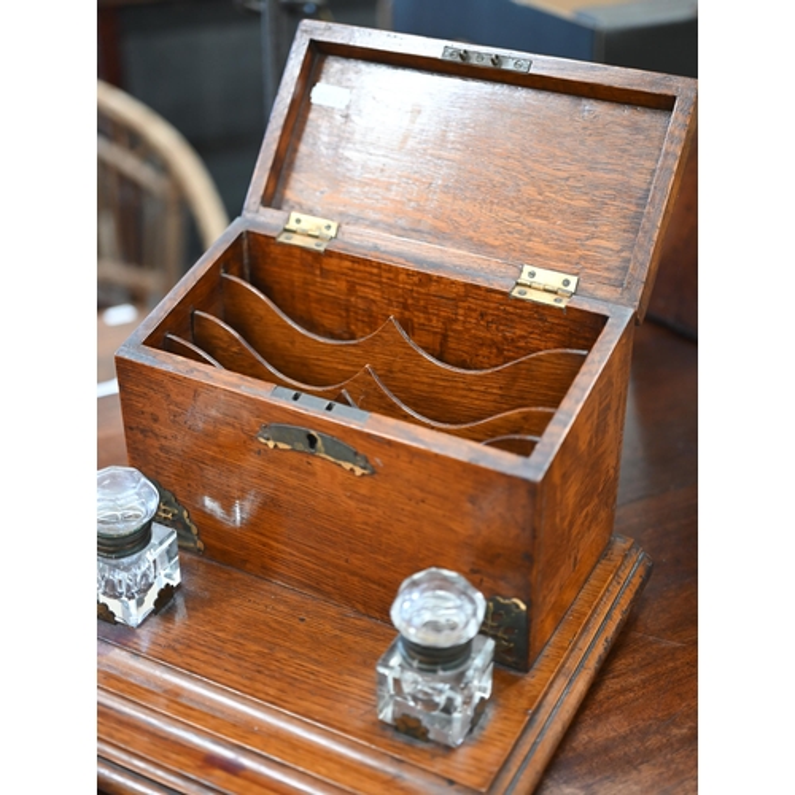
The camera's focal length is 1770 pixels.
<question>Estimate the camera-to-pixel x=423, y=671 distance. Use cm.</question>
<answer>82.0</answer>
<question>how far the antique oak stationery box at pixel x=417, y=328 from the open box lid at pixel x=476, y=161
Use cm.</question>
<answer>9.7</answer>
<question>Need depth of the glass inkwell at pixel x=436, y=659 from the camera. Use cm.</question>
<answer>81.4</answer>
